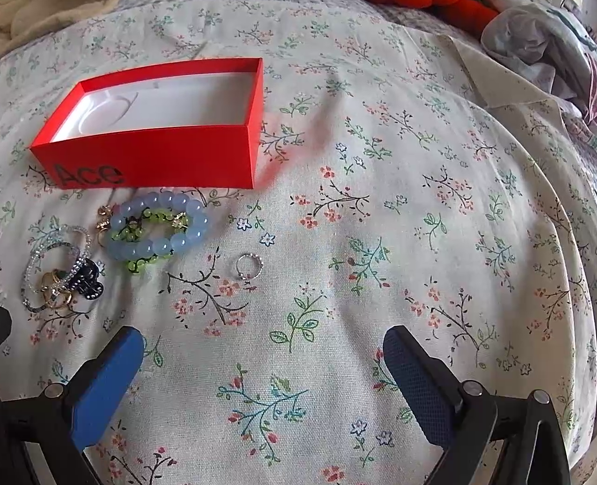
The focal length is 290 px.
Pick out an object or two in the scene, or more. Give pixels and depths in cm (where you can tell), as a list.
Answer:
- small silver ring (250, 267)
- floral bedspread (414, 212): 20.9 cm
- blue bead bracelet (159, 231)

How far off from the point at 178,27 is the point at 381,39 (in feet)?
1.077

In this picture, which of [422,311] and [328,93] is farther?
[328,93]

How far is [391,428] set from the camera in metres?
0.131

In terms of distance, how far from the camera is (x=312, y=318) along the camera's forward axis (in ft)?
0.525

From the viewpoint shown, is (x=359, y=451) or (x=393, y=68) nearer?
(x=359, y=451)

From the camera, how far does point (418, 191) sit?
0.726 feet

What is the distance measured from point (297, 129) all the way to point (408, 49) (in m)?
0.321

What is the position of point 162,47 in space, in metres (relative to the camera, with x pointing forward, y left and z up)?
(0.333, 0.203, 0.311)

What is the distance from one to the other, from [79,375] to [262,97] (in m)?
0.223

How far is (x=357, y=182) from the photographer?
8.61 inches

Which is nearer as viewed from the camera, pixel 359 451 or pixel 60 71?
pixel 359 451

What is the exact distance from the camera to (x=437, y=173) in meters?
0.235

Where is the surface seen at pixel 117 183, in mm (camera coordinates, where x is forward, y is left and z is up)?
(188, 141, 48)

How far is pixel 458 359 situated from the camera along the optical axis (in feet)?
0.516

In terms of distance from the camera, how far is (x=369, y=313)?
0.168m

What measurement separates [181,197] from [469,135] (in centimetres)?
31.1

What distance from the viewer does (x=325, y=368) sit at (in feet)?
0.476
